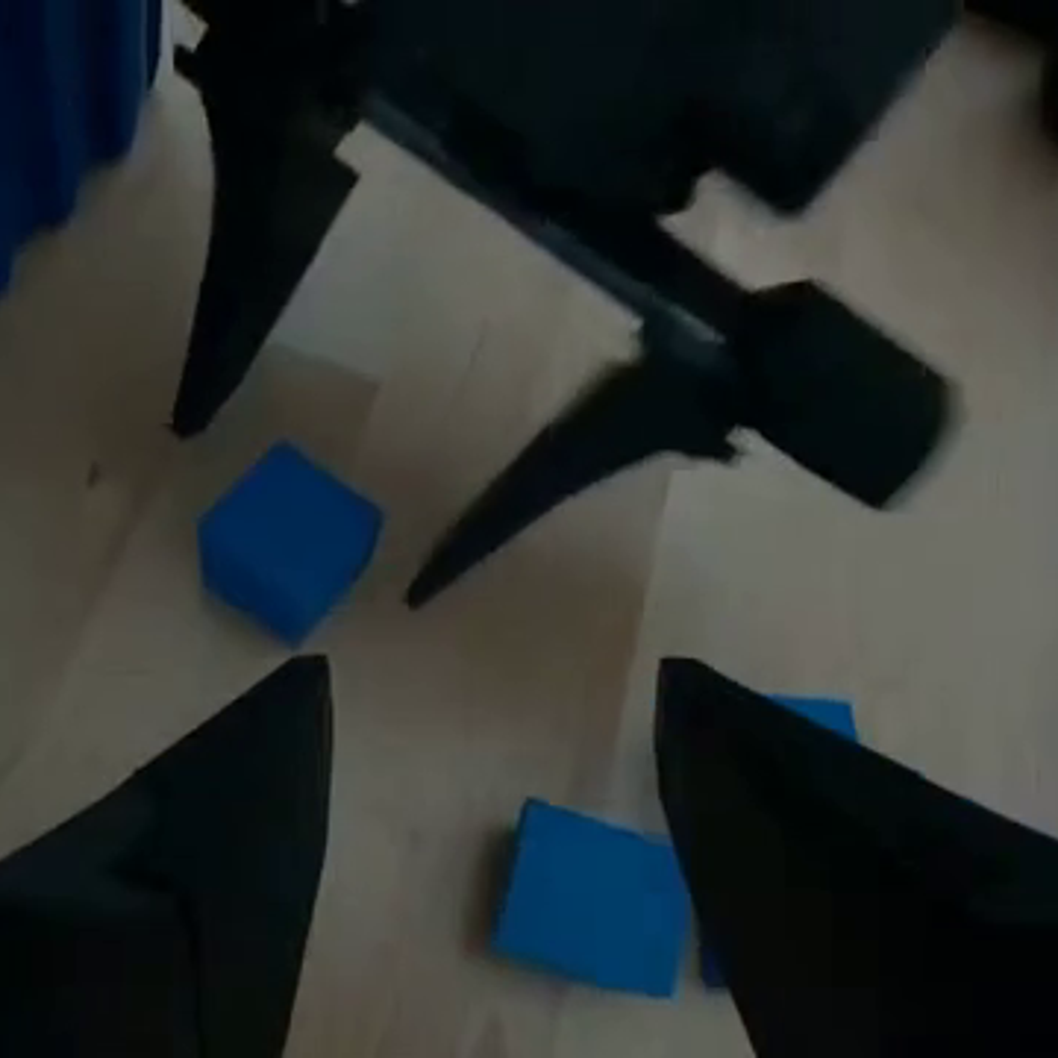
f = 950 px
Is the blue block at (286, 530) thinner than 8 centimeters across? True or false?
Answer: True.
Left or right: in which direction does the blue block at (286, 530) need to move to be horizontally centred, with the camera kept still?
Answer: Right.
